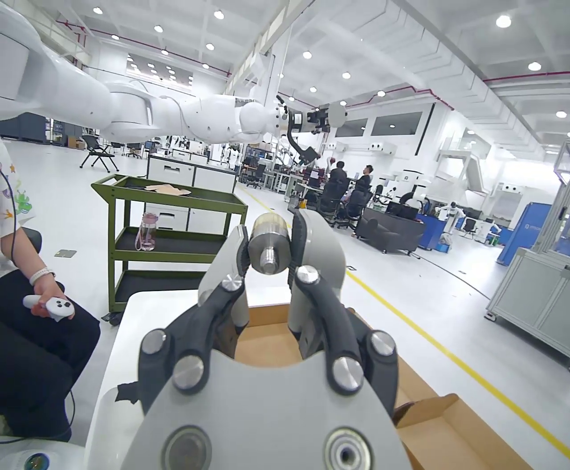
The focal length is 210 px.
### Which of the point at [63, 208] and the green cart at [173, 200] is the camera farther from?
the point at [63, 208]

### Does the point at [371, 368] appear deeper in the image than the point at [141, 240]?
no

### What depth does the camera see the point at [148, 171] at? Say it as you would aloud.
one hundred sixty-four centimetres

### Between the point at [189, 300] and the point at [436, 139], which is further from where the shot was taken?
the point at [436, 139]

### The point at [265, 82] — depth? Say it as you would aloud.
four hundred thirty centimetres

